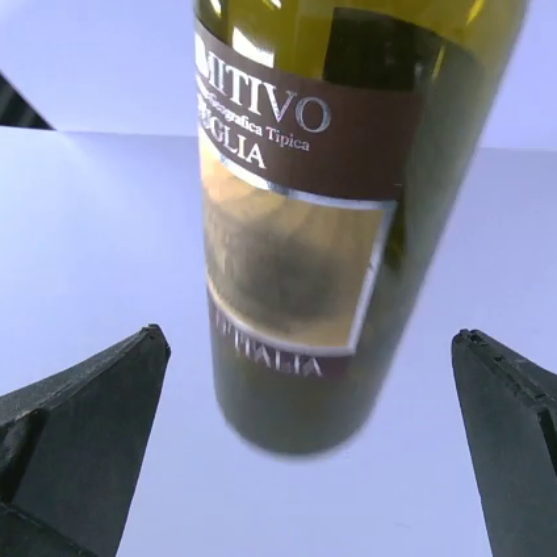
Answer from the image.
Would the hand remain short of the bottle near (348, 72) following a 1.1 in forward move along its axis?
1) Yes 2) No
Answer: 2) No
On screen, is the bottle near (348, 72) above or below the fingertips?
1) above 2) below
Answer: 1) above
